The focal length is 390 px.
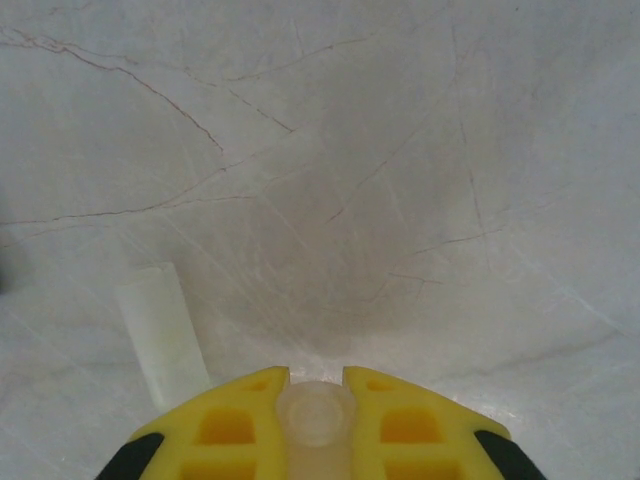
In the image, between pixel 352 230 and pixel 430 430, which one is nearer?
pixel 430 430

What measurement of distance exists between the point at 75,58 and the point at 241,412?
0.085 meters

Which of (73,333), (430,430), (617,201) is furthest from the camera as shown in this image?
(73,333)

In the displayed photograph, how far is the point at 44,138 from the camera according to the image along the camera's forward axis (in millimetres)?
95

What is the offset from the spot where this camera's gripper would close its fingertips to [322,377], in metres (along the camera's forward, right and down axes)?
(0.017, 0.001, 0.003)

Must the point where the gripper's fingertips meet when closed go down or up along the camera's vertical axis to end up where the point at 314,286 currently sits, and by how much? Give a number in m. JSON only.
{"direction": "up", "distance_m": 0.024}

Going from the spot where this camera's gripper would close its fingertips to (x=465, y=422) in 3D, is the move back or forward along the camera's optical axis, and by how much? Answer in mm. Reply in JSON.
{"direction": "back", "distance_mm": 28}

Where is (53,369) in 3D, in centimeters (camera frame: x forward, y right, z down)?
(11.7, -7.8, 3.8)

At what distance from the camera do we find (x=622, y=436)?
10.8cm

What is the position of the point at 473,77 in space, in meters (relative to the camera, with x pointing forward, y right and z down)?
(0.084, 0.034, -0.035)

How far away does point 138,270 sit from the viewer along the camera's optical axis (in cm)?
10.4

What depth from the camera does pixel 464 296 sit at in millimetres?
99

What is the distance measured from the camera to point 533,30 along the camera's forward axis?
8.0cm

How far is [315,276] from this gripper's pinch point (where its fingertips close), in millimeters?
27

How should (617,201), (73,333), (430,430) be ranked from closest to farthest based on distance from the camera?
(430,430), (617,201), (73,333)

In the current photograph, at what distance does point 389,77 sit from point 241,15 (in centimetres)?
3.4

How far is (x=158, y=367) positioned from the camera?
0.370 ft

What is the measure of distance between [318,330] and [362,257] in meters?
0.024

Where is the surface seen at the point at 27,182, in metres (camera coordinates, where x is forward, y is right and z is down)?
(0.099, -0.073, -0.015)

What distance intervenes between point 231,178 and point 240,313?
0.119 ft

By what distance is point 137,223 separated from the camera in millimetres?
100

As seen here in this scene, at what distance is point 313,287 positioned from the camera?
102mm

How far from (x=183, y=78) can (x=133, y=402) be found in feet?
0.309

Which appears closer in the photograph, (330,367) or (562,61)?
(562,61)

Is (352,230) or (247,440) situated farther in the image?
(352,230)

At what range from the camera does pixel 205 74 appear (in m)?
0.088

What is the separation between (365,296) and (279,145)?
43mm
